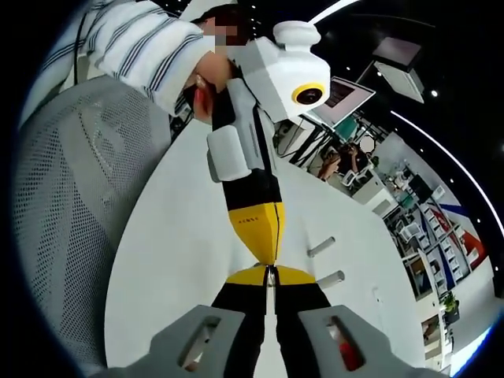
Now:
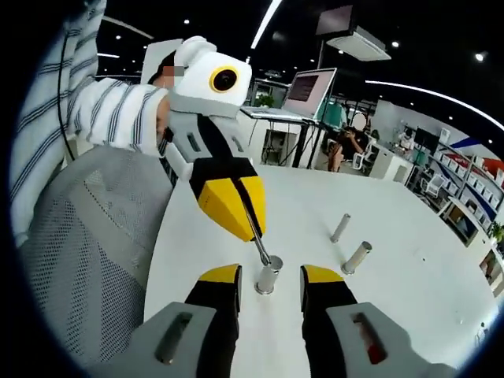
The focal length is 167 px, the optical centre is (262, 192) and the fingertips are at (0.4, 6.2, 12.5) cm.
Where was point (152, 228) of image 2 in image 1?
[136, 180]
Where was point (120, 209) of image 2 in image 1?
[107, 141]
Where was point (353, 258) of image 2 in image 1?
[324, 280]
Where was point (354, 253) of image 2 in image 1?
[327, 277]
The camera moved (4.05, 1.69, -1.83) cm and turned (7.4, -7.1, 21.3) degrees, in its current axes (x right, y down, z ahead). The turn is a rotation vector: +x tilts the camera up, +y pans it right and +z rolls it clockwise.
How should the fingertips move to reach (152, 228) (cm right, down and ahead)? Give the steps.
Same point in image 1: (136, 180)
Lens distortion: large, but it has little effect on this depth
With the camera's turn undone = (136, 180) rotated by (-7.4, 7.1, -21.3) degrees = (172, 241)
Disparity in x = 172 - 152 = 20 px
Pixels from centre = 172 - 262 = -90 px
Depth = (focal length * move right - pixels from centre * move ahead) / disparity = (167 * 4.05 - (-90) * (-1.83)) / 20 = (676.35 - 164.7) / 20 = 511.65 / 20 = 25.6 cm
Right of the camera ~ -20.5 cm
Down from the camera ~ 6.7 cm
From the fingertips = (right, down, depth) - fingertips = (-20.5, 6.7, 25.6) - (0.4, 6.2, 12.5) = (-20.9, 0.5, 13.1) cm
Would the fingertips close on that exact spot? no
